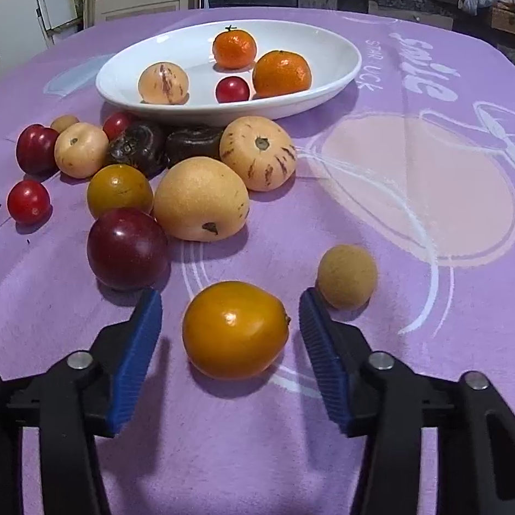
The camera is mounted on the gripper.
which is wider irl, the small red tomato near 29,202 or the small tan round fruit near 202,202? small tan round fruit
Measured from the camera, is the small red tomato near 29,202 farther or closer than the white oval dish near 333,58? closer
the spot where the small tan round fruit near 202,202 is: what camera-relative move (left/right, up/down, forward/back) gets the white oval dish near 333,58 there? Measure in centimeters. Count right and down and forward as positive. (-12.1, 15.6, -15.7)
Which horizontal direction in the frame leads the small red tomato near 29,202 to the small tan round fruit near 202,202? right
